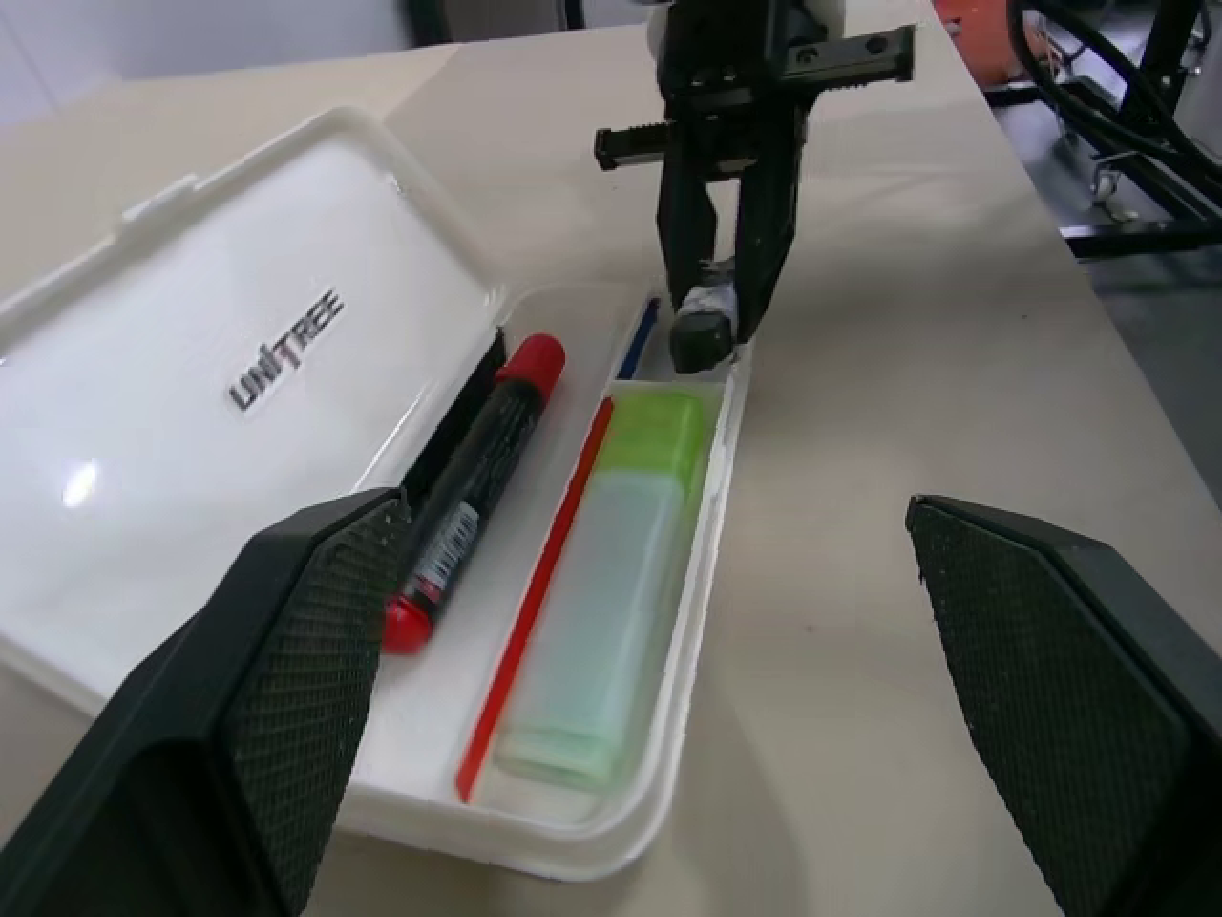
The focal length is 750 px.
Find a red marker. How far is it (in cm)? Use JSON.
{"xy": [468, 488], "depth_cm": 20.2}
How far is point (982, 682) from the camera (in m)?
0.083
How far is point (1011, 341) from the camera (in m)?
0.234
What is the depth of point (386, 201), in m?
0.238
